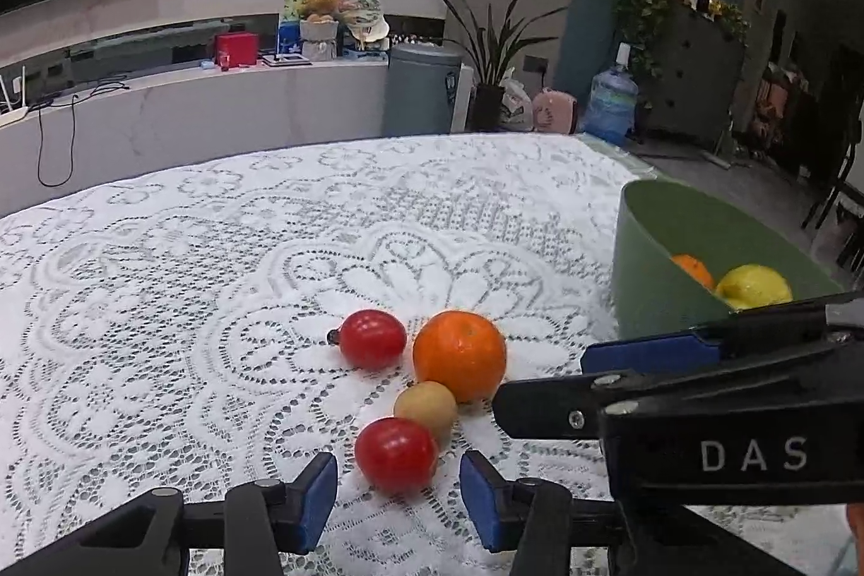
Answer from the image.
Prompt: Teleop here, how wide is the red cherry tomato at pixel [396, 451] so I can set the jaws?
Response: About 32 mm.

Prompt: Can you tell how far the tan fruit at pixel [428, 403] is from the camera?
Response: The depth is 193 mm.

Prompt: Which is nearer to us in this shot, the red cherry tomato at pixel [396, 451] or the big orange at pixel [459, 348]?
Response: The red cherry tomato, it seems.

